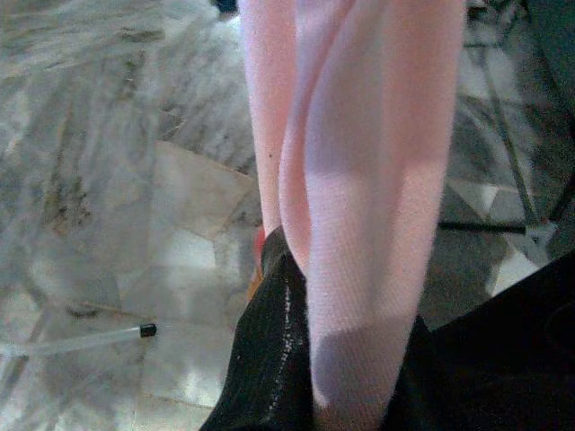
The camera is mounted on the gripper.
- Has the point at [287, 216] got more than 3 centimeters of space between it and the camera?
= yes
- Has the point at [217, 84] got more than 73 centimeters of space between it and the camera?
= yes
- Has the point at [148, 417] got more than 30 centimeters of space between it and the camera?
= yes
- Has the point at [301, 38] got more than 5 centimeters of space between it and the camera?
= yes
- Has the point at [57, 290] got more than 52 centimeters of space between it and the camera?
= yes
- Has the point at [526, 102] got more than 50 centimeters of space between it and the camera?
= yes
